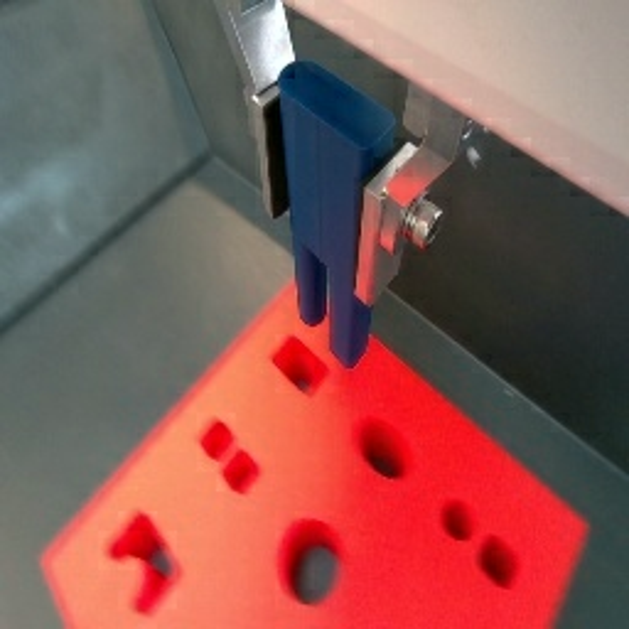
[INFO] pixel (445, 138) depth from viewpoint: 10.0 centimetres
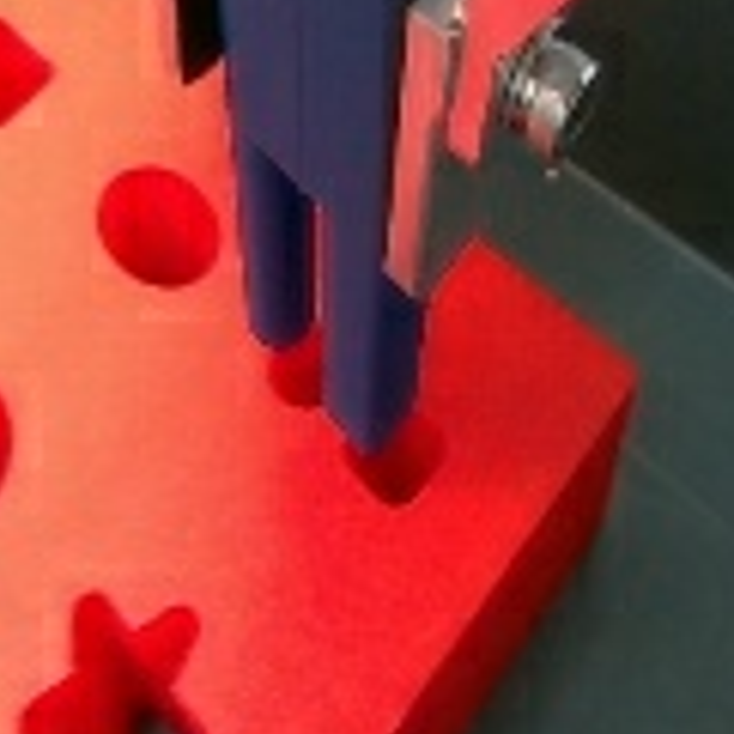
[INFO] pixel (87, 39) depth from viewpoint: 27.2 centimetres
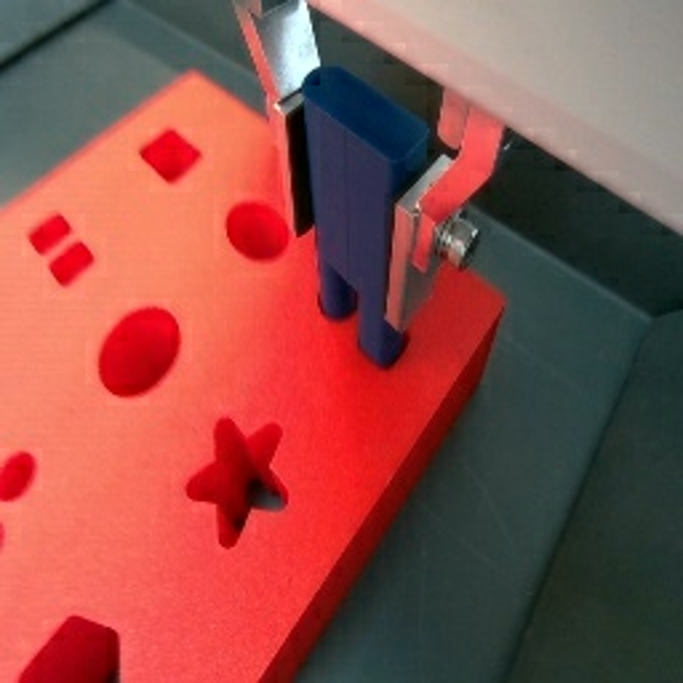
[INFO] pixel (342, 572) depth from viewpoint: 15.1 centimetres
